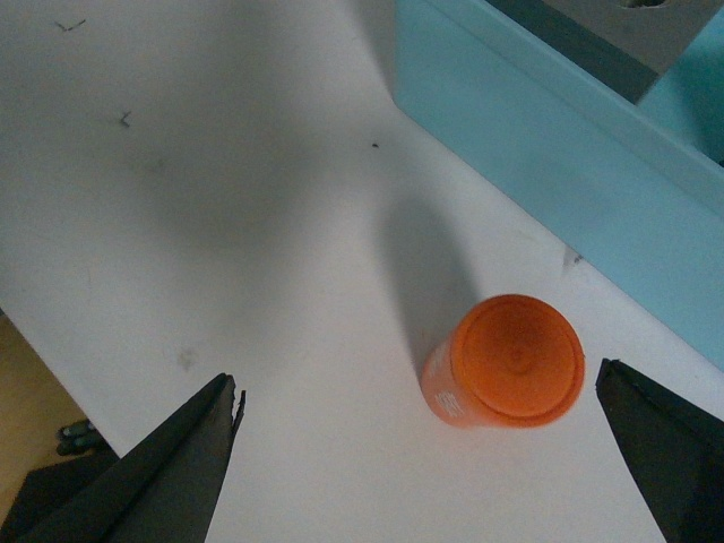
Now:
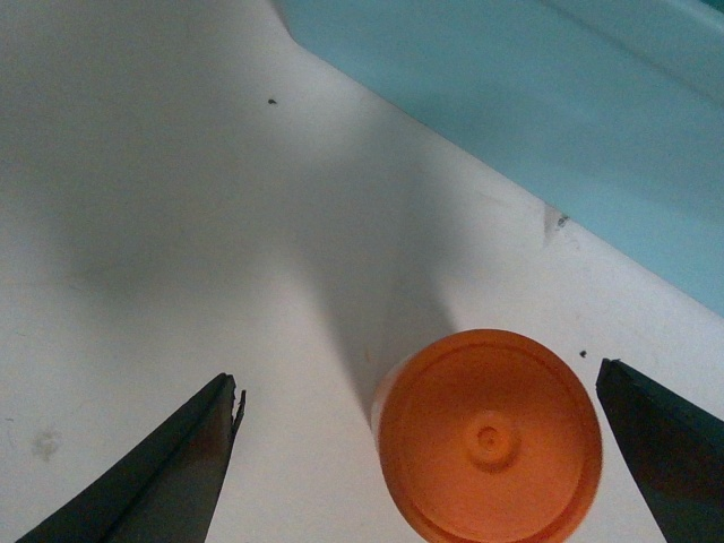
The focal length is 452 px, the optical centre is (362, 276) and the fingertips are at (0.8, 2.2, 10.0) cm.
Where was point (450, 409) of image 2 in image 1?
[497, 337]
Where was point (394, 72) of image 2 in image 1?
[469, 138]
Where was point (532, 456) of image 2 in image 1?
[541, 371]
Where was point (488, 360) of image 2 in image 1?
[523, 314]
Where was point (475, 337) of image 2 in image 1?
[516, 300]
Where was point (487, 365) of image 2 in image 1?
[522, 317]
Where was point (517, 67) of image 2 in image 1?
[560, 148]
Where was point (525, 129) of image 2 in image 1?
[559, 190]
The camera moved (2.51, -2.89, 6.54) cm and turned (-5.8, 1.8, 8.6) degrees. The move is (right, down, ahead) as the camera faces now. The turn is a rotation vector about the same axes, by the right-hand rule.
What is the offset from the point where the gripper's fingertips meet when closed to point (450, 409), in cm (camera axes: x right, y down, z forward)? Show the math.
In image 1: (497, 337)
Lens distortion: small
Corrected for the turn = (497, 337) rotated by (5.8, -1.8, -8.6) degrees = (485, 271)
Parallax in y = 271 - 409 = -138 px
Pixels from centre = 271 - 276 = -5 px
Depth = (focal length * move down - pixels from centre * move ahead) / parallax = (452 * (-2.89) - (-5) * 6.54) / (-138) = (-1306.28 - (-32.7)) / (-138) = -1273.58 / (-138) = 9.2 cm
Right of the camera = (x - centre x) * depth / focal length = (450 - 362) * 9.2 / 452 = 1.8 cm
Down from the camera = (y - centre y) * depth / focal length = (409 - 276) * 9.2 / 452 = 2.7 cm
From the fingertips = (right, down, depth) - fingertips = (1.8, 2.7, 9.2) - (0.8, 2.2, 10.0) = (1.0, 0.5, -0.8) cm
If I closed now, would that point be between the fingertips? yes
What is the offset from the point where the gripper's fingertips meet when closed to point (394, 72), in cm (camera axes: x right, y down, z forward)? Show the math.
In image 1: (469, 138)
Lens distortion: small
Corrected for the turn = (469, 138) rotated by (5.8, -1.8, -8.6) degrees = (432, 73)
Parallax in x = 432 - 394 = 38 px
Pixels from centre = 432 - 362 = 70 px
Depth = (focal length * move right - pixels from centre * move ahead) / parallax = (452 * 2.51 - 70 * 6.54) / 38 = (1134.52 - 457.8) / 38 = 676.72 / 38 = 17.8 cm
Right of the camera = (x - centre x) * depth / focal length = (394 - 362) * 17.8 / 452 = 1.3 cm
Down from the camera = (y - centre y) * depth / focal length = (72 - 276) * 17.8 / 452 = -8.0 cm
From the fingertips = (right, down, depth) - fingertips = (1.3, -8.0, 17.8) - (0.8, 2.2, 10.0) = (0.5, -10.2, 7.8) cm
If I closed now, would that point be between the fingertips? no
